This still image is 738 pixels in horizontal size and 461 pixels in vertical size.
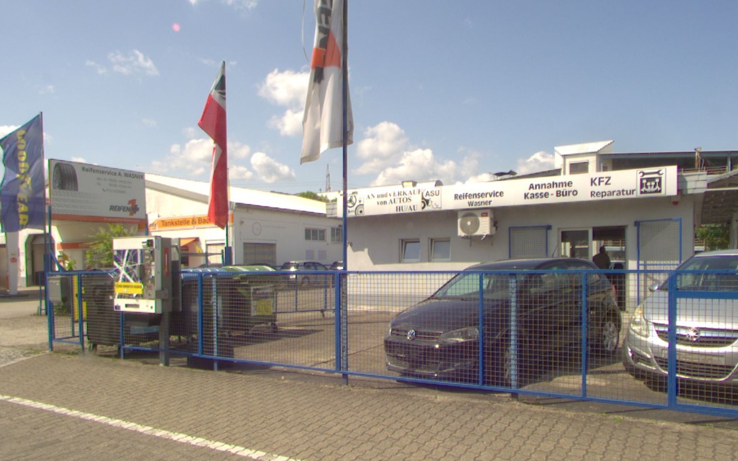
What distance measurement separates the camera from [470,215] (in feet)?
48.6

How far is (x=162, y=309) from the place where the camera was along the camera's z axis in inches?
295

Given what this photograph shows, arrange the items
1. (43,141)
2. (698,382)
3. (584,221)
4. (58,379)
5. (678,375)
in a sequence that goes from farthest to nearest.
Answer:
(43,141)
(584,221)
(58,379)
(698,382)
(678,375)

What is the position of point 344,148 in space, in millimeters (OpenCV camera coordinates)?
(-272, -881, 6265)

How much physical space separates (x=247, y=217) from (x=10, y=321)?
1666 centimetres

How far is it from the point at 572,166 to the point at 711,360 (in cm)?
7729

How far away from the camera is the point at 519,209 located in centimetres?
1470

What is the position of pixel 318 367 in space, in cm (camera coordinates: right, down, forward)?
(-73, 189, 781)

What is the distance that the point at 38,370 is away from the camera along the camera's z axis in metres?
7.51

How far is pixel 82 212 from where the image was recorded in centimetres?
994

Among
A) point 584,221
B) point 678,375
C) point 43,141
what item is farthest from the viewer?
point 43,141

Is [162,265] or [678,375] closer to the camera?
[678,375]

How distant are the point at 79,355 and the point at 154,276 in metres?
2.46

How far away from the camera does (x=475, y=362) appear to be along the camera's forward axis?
19.8 feet

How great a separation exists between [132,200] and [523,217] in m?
9.51

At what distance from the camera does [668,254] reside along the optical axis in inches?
506

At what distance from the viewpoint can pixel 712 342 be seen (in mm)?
5113

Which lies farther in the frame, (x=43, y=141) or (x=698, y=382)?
(x=43, y=141)

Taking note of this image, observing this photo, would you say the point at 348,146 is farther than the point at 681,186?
No

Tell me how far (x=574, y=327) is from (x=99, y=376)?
18.9 ft

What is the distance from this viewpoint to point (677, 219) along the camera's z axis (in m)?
12.6

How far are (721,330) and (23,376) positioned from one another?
7932 millimetres

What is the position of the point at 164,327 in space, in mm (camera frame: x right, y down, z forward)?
(-3012, 1374, 8002)
